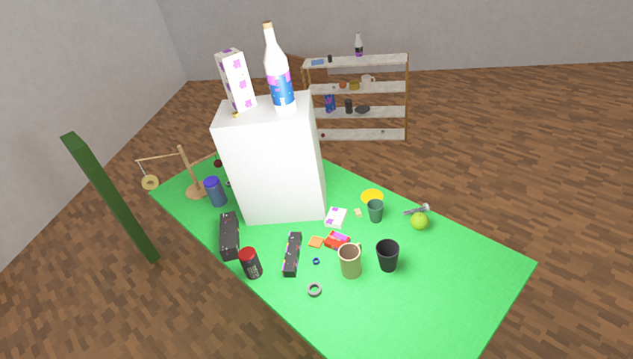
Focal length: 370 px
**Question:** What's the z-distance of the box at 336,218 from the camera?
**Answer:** Looks like 4.9 feet.

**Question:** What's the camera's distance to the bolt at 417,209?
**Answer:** 4.8 feet or so.

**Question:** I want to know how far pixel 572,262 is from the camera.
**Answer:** 7.0 feet, roughly.

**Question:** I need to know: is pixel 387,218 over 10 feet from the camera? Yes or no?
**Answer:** no

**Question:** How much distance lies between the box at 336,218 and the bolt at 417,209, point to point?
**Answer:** About 1.1 feet.

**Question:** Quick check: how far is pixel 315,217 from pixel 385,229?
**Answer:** 1.0 feet

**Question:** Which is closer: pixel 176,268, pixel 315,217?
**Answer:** Looks like pixel 315,217.

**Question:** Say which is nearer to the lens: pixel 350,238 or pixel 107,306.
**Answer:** Looks like pixel 350,238.

